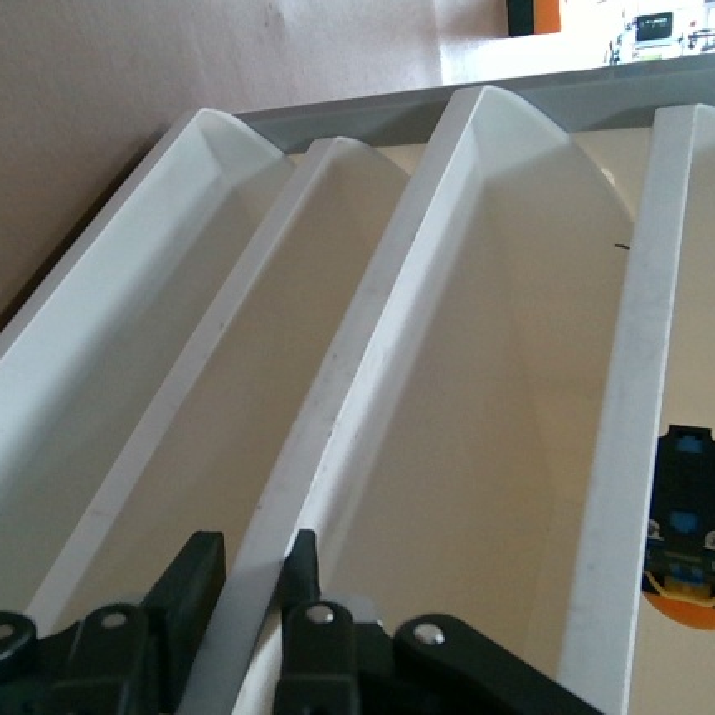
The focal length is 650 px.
Query: How far laterally do the gripper fingers have to travel to be aligned with the drawer seen at (417, 251)?
(a) left by 5.0 cm
(b) right by 5.0 cm
Result: b
Query: by how far is the drawer seen at (417, 251) above or below the gripper axis in the wrist cam image
(a) up by 8.1 cm
(b) down by 8.1 cm
Result: a
Query: Give the depth of the drawer seen at (417, 251) relative to the camera.
(a) 19.7 cm
(b) 1.9 cm
(c) 9.0 cm
(d) 4.1 cm
Result: a
